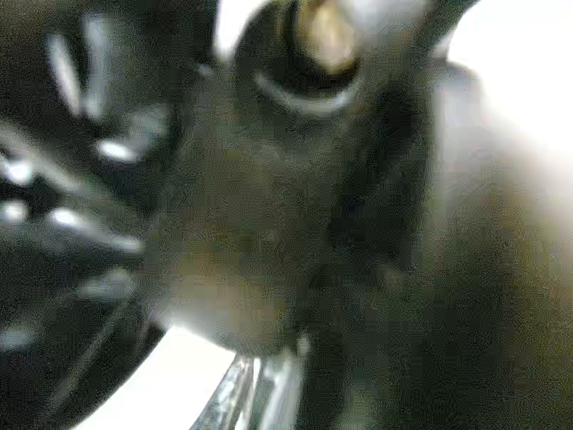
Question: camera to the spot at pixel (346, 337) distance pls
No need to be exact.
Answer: 50mm

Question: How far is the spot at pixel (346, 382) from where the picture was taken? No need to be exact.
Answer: 47mm

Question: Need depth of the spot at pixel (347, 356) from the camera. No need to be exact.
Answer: 48mm

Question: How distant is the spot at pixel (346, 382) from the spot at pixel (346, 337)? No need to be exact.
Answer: 7mm

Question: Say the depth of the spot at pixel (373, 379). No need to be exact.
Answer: 43mm

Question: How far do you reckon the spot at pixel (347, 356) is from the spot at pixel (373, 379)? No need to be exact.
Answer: 6mm

